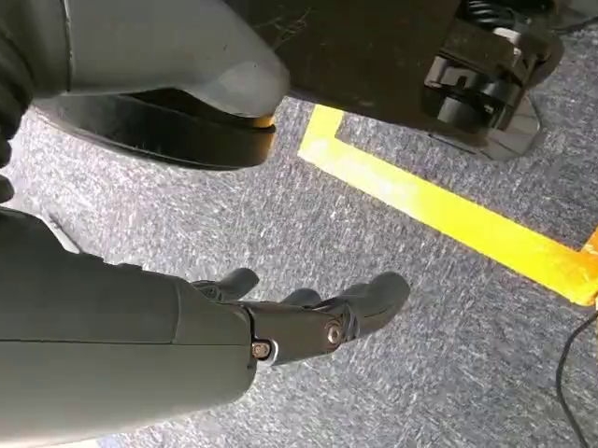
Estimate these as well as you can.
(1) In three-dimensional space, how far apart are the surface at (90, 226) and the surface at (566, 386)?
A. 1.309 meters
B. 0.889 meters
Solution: A
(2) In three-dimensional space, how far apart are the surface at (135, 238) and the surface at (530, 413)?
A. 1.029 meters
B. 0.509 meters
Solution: A
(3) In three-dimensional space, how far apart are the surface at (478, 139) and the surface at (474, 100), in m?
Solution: 0.023 meters.
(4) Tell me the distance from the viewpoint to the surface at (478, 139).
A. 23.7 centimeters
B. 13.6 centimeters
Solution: A
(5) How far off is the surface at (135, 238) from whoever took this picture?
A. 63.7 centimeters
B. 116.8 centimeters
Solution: B
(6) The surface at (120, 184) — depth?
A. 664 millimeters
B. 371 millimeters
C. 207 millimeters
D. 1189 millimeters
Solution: D
